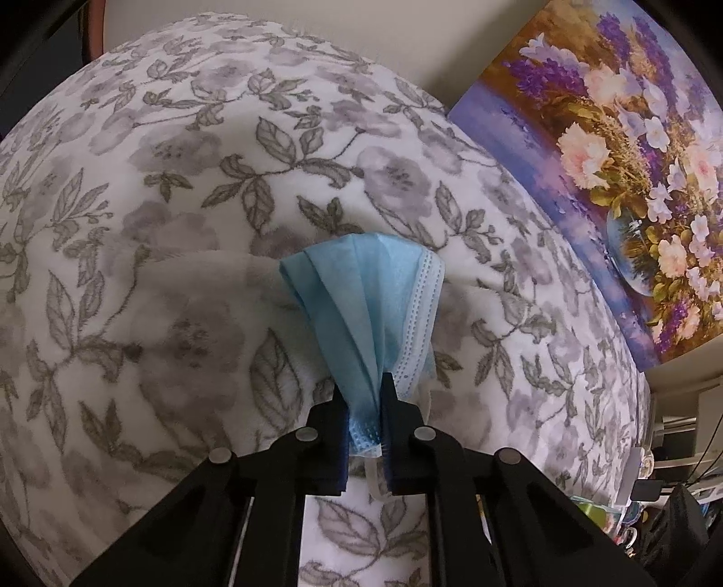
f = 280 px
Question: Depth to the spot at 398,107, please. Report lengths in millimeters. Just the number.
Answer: 234

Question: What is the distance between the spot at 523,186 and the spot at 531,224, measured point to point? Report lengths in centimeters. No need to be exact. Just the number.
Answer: 6

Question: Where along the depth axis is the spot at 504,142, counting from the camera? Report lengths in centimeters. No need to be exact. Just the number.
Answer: 25

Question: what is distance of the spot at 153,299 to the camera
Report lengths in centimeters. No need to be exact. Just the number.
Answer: 12

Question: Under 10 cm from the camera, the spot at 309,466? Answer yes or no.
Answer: yes

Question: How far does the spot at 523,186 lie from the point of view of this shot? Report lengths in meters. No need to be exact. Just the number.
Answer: 0.28

